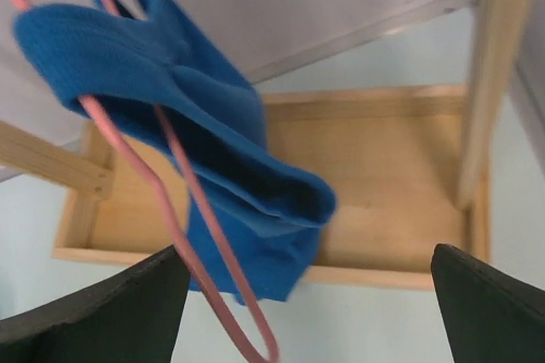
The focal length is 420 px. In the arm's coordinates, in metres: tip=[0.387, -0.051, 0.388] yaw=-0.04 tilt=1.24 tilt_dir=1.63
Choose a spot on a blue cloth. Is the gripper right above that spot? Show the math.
Blue cloth: pixel (66, 46)
Going straight down, the gripper lands at: (402, 317)
Error right in the picture ≈ -0.063 m
Error up in the picture ≈ 0.057 m
Picture right, in the arm's axes = (cos(yaw), sin(yaw)) = (cos(-0.04), sin(-0.04)) = (0.999, -0.040)
Picture up, in the arm's axes = (-sin(yaw), cos(yaw)) = (0.040, 0.999)
Move = error right * picture right + error up * picture up = -0.063 * (0.999, -0.040) + 0.057 * (0.040, 0.999) = (-0.061, 0.059) m
Target = tip + move = (0.387, -0.051) + (-0.061, 0.059) = (0.326, 0.008) m
Length of the move = sqrt((-0.061)^2 + 0.059^2) = 0.085 m
Lined up (within 0.02 m)? 0.085 >= 0.02, so no
